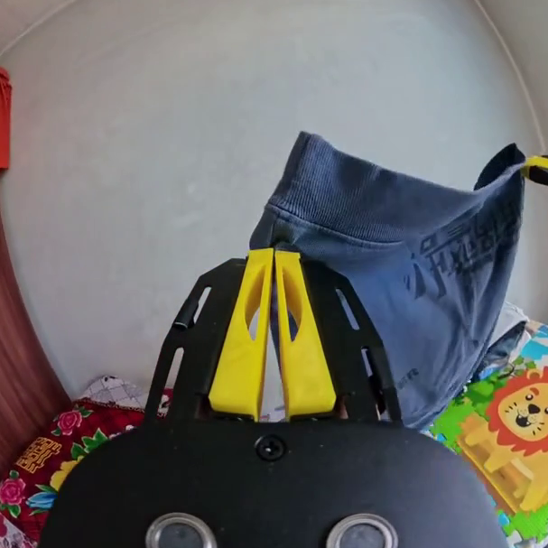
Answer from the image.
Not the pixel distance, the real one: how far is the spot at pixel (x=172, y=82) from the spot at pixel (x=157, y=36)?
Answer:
23.7 centimetres
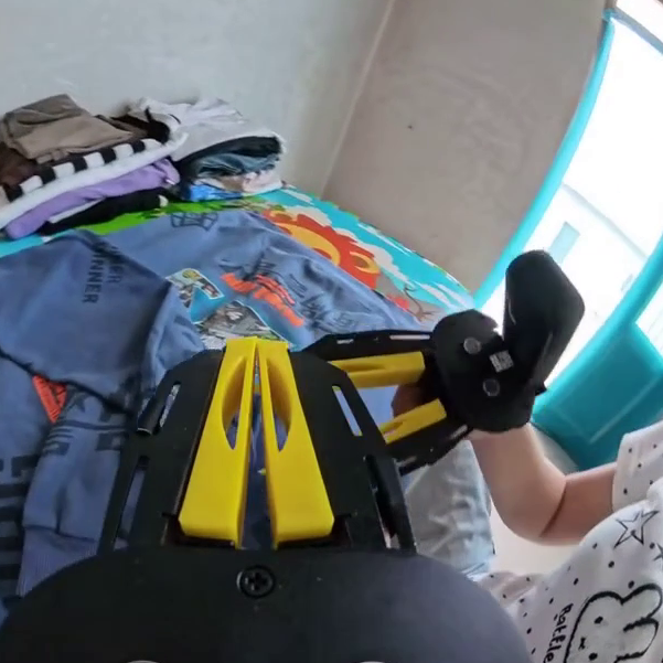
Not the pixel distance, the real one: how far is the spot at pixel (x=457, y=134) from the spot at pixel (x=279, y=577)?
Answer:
180.1 centimetres
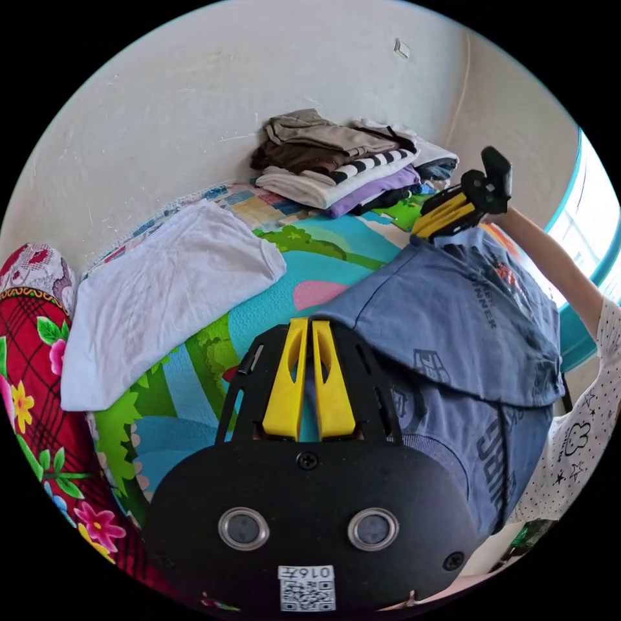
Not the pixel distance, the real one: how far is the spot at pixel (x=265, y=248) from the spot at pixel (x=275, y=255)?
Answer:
2.3 centimetres
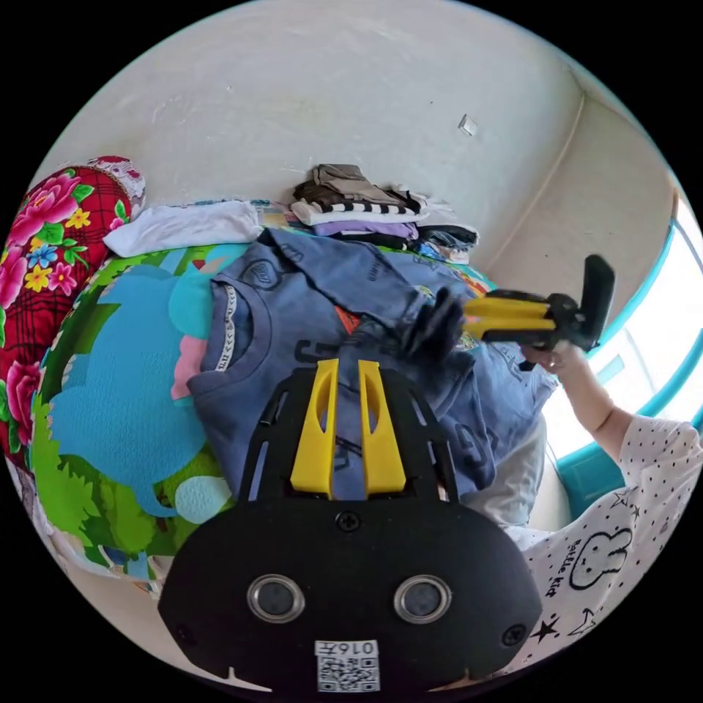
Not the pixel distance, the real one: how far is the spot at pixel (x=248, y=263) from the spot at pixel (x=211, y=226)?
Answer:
21.3 centimetres
